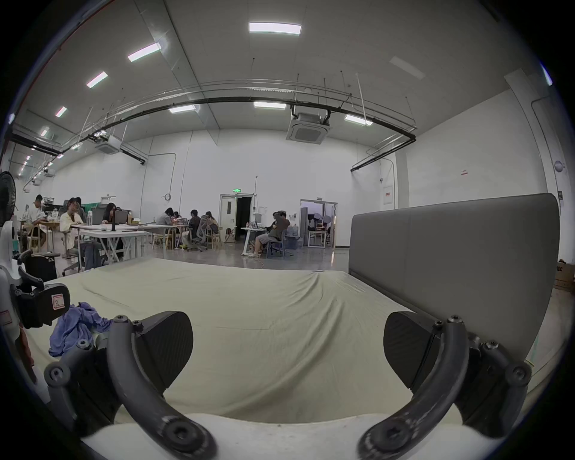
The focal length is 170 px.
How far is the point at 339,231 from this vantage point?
25.064ft

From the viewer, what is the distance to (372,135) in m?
6.518

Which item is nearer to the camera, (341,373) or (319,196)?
(341,373)

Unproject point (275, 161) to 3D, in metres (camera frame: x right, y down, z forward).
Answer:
(-0.509, -3.059, 7.198)

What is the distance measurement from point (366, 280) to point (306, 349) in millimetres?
837

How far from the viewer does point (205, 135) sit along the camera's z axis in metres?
6.727

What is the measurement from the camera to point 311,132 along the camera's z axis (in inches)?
152.66

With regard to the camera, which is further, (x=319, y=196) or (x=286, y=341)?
(x=319, y=196)

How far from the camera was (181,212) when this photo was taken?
673.1 centimetres

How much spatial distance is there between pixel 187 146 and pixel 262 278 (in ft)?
27.358

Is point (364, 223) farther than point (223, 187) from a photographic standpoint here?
No

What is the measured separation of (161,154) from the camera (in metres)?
6.432

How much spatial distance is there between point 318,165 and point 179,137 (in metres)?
7.037

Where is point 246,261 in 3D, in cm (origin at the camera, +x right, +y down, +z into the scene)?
(-97.2, 74.9, 394.0)

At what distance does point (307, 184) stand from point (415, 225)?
700.3 cm

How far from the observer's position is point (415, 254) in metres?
0.669

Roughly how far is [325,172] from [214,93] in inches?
225.21

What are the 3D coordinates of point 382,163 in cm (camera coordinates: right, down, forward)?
(495.6, -348.2, 751.6)

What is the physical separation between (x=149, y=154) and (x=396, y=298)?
10.444m

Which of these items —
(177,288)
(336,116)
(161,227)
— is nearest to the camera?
(177,288)

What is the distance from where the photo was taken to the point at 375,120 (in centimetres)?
340.2

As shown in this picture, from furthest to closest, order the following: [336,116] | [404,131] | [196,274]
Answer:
1. [336,116]
2. [404,131]
3. [196,274]

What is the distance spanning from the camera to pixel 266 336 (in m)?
0.498
